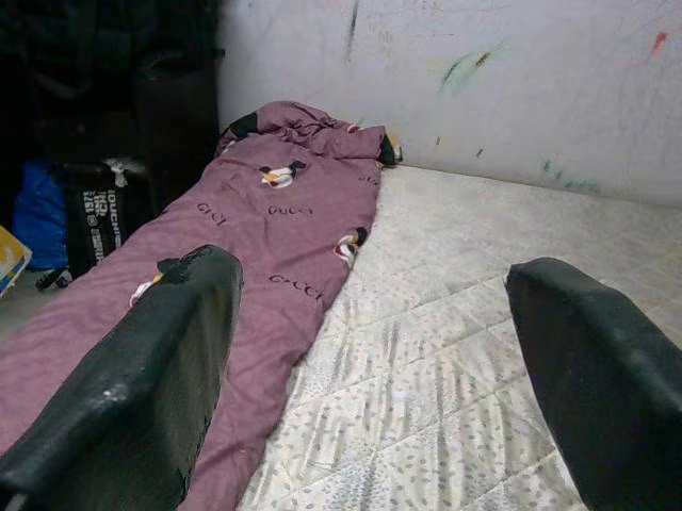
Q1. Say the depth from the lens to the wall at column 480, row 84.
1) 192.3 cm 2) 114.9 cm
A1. 2) 114.9 cm

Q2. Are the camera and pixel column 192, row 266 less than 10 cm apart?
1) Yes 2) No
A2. 1) Yes

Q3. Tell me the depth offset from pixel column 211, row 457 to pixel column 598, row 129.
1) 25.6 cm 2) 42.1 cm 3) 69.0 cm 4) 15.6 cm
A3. 3) 69.0 cm

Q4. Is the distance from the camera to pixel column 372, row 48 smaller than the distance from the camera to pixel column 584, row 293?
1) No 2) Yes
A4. 1) No

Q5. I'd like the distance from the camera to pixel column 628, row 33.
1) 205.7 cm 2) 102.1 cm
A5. 2) 102.1 cm

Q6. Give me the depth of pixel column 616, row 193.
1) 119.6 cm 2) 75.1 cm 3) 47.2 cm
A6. 1) 119.6 cm

